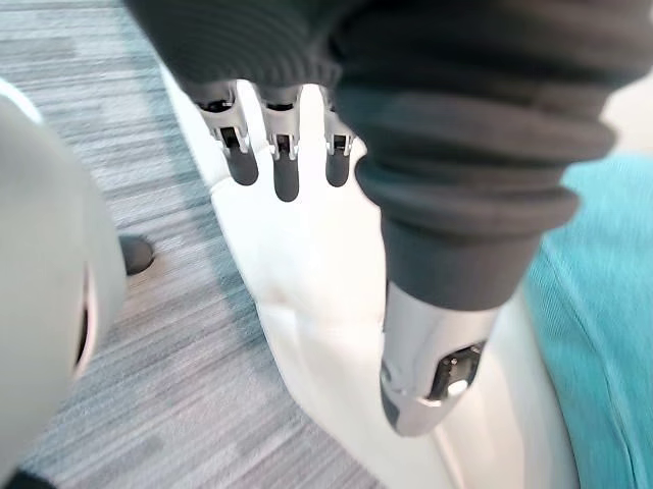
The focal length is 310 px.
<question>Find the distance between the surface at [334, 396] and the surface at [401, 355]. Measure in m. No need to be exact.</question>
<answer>approx 0.35m</answer>
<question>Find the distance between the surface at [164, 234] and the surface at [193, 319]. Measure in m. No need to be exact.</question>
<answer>approx 0.16m</answer>
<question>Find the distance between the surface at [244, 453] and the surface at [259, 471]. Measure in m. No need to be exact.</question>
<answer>approx 0.04m</answer>
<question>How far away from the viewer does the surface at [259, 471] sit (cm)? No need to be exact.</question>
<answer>The camera is 55cm from the surface at [259, 471].</answer>
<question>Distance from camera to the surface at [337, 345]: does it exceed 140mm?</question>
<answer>Yes.</answer>
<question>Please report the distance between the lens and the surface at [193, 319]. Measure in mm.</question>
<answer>Maybe 542mm.</answer>
